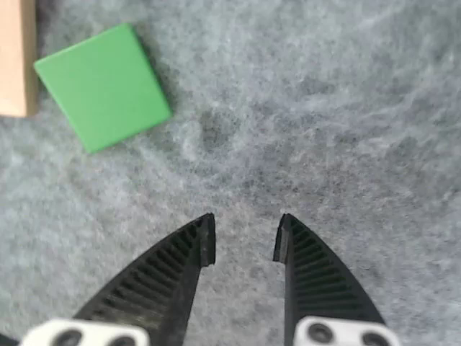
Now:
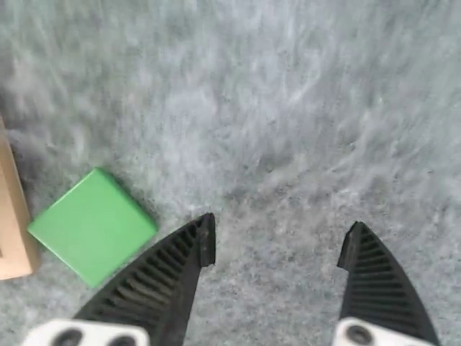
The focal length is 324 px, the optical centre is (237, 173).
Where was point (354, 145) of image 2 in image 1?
[403, 96]
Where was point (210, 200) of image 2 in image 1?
[236, 104]
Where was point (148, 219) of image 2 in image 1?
[165, 102]
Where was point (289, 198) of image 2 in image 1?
[317, 130]
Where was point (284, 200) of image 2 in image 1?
[311, 130]
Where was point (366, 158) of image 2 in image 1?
[409, 115]
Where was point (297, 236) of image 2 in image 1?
[308, 170]
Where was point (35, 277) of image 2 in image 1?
[29, 123]
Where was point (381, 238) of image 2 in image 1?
[385, 197]
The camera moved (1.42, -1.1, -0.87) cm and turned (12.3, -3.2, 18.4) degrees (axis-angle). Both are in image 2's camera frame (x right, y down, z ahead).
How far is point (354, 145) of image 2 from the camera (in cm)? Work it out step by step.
Match in image 1: (403, 96)
Lens distortion: small
With the camera's turn undone = (403, 96) rotated by (-12.3, 3.2, -18.4) degrees = (397, 115)
Parallax in x = 397 - 354 = 43 px
Pixels from centre = 397 - 237 = 160 px
Depth = (focal length · move right - pixels from centre · move ahead) / parallax = (324 · 1.42 - 160 · (-0.87)) / 43 = (460.08 - (-139.2)) / 43 = 599.28 / 43 = 13.9 cm
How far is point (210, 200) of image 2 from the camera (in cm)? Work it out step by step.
Match in image 1: (236, 104)
Lens distortion: small
With the camera's turn undone = (236, 104) rotated by (-12.3, 3.2, -18.4) degrees = (243, 174)
Parallax in x = 243 - 210 = 33 px
Pixels from centre = 243 - 237 = 6 px
Depth = (focal length · move right - pixels from centre · move ahead) / parallax = (324 · 1.42 - 6 · (-0.87)) / 33 = (460.08 - (-5.22)) / 33 = 465.3 / 33 = 14.1 cm
